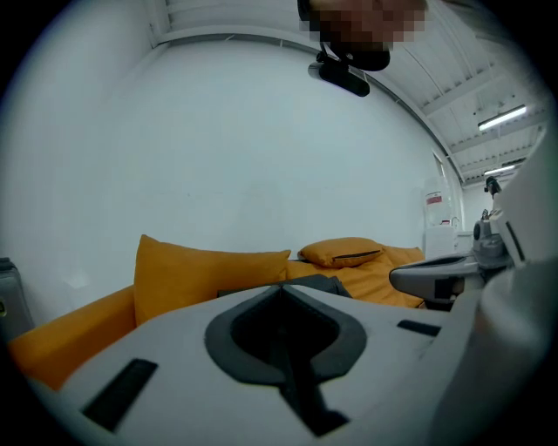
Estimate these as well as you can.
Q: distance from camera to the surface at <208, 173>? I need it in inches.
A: Around 20.7 inches
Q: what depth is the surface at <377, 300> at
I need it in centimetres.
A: Around 36.1 centimetres
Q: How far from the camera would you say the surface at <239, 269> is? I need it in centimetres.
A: Around 33.6 centimetres
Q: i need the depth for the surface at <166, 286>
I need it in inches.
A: Around 10.4 inches
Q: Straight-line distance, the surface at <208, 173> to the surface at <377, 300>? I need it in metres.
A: Around 0.845 metres
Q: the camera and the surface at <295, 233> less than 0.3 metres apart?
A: No
